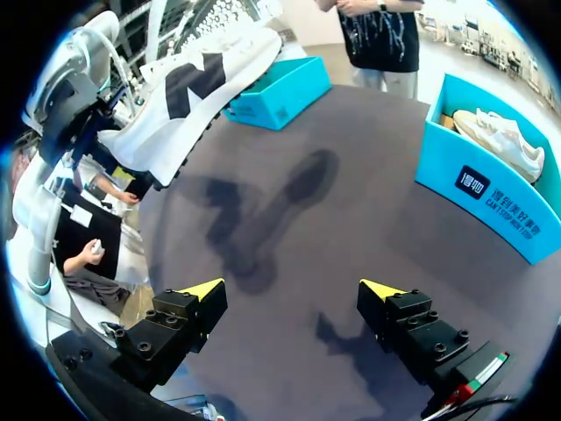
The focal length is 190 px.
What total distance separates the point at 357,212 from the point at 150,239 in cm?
70.6

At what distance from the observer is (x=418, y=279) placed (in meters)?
0.23

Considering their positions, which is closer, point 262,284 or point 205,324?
point 205,324

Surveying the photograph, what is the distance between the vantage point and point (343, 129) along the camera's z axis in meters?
0.43

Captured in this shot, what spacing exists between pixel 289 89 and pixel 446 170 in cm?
46.9

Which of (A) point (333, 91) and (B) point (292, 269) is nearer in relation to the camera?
(B) point (292, 269)

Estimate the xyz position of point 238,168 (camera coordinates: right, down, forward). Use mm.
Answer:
(-156, -135, 505)

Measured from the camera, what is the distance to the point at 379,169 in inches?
13.38

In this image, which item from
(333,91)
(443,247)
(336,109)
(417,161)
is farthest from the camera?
(333,91)

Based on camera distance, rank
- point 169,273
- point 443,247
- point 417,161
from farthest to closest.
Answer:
1. point 169,273
2. point 417,161
3. point 443,247

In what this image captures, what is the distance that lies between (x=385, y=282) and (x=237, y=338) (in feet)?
0.93

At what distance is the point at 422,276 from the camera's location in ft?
0.74

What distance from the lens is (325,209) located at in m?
0.34

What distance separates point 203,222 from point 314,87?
55.6 cm

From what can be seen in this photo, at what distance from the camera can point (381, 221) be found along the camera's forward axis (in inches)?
11.54

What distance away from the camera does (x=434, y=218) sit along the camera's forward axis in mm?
255

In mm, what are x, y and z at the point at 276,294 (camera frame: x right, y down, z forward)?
(-29, 137, 301)

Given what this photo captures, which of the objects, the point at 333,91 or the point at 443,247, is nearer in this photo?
the point at 443,247

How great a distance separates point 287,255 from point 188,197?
0.43 meters

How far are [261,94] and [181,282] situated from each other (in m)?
0.54

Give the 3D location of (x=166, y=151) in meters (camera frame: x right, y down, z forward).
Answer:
(-0.140, -0.072, 0.161)

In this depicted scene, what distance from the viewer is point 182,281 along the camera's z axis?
1.288 feet

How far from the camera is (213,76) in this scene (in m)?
0.15
